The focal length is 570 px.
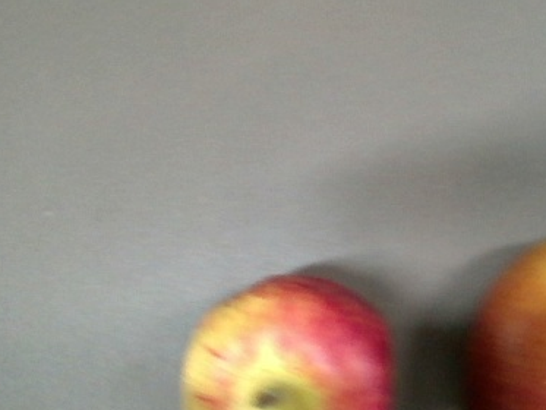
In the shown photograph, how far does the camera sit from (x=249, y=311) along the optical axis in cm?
16.8

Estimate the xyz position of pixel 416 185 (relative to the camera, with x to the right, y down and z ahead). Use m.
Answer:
(0.056, -0.008, 0.216)

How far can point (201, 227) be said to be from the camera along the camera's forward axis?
23.5cm

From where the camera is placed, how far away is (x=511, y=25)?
0.211 meters

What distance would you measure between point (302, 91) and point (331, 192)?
0.042 m

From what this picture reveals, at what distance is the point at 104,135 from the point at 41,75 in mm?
39

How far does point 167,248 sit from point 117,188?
0.108ft

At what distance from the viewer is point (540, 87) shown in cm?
20.8

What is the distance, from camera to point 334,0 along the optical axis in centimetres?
22.7

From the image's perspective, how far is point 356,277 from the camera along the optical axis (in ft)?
0.720

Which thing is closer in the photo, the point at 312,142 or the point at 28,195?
the point at 312,142

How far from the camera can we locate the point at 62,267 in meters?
0.248

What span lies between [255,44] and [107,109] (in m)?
0.068

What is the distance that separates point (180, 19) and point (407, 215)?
0.401ft

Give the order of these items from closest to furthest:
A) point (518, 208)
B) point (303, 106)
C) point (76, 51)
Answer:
1. point (518, 208)
2. point (303, 106)
3. point (76, 51)

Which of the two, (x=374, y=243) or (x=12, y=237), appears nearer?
(x=374, y=243)

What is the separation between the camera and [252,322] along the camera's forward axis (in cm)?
16.6

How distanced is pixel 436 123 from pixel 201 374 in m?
0.127

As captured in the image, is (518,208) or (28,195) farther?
(28,195)

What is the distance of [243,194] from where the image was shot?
0.759 ft

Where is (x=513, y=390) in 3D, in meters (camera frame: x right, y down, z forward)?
(0.072, 0.055, 0.161)

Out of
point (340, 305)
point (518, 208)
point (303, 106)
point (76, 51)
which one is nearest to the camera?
point (340, 305)

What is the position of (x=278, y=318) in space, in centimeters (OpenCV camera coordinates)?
(0.2, 3.3, 16.5)
